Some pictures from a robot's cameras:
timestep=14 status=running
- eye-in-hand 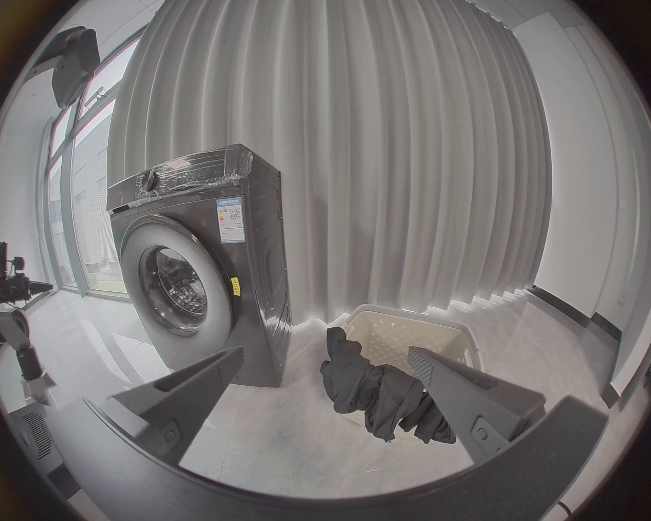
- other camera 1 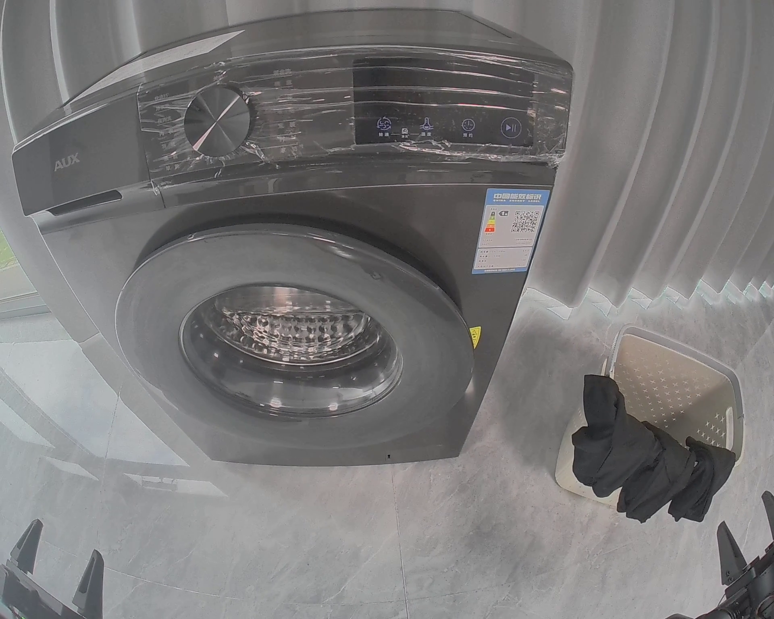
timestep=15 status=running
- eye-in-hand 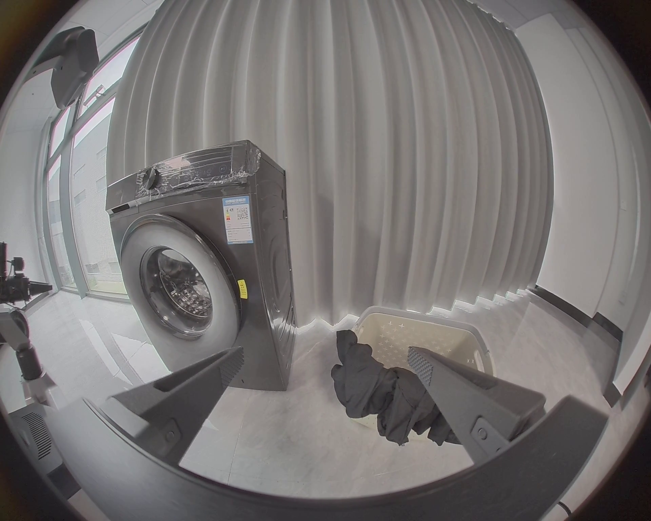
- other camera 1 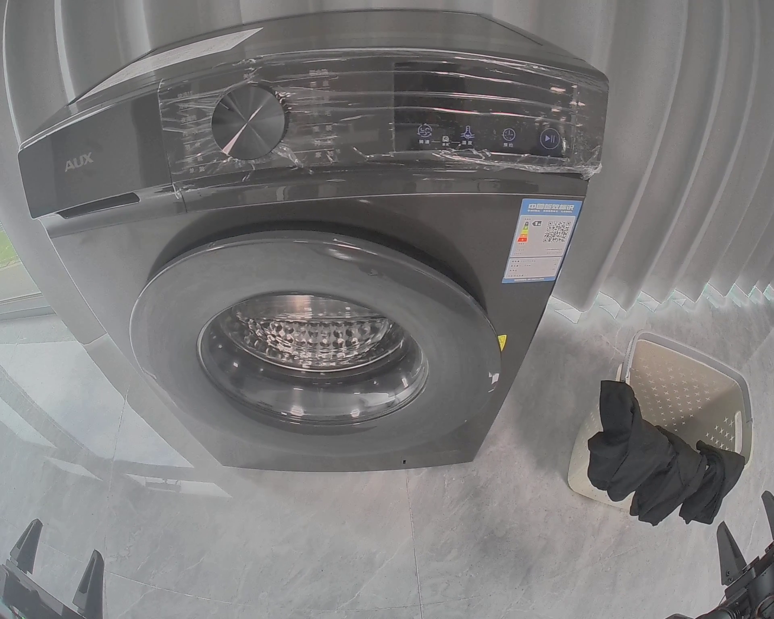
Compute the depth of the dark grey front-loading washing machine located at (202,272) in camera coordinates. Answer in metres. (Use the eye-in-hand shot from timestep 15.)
0.386 m, roughly.
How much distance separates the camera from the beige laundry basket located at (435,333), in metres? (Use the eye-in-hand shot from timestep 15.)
Depth: 0.496 m.
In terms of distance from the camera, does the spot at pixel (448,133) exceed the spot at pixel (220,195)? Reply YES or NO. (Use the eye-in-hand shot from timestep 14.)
YES
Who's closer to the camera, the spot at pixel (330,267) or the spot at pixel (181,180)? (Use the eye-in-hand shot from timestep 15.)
Pretty sure it's the spot at pixel (181,180).
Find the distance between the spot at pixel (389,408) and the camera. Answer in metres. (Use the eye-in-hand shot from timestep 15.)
Looks like 0.309 m.
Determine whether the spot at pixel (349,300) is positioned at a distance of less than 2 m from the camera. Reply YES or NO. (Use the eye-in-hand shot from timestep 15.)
YES
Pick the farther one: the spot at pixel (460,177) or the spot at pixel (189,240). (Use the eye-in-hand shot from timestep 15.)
It's the spot at pixel (460,177).
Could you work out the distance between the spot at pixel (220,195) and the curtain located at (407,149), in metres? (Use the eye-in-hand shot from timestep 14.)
About 0.840 m.
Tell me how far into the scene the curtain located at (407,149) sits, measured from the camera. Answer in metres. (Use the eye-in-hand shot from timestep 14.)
It's about 0.731 m away.
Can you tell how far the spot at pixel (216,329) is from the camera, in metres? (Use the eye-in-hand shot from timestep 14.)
Maybe 0.444 m.
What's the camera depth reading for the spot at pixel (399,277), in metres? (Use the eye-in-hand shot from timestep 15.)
I'd estimate 0.935 m.
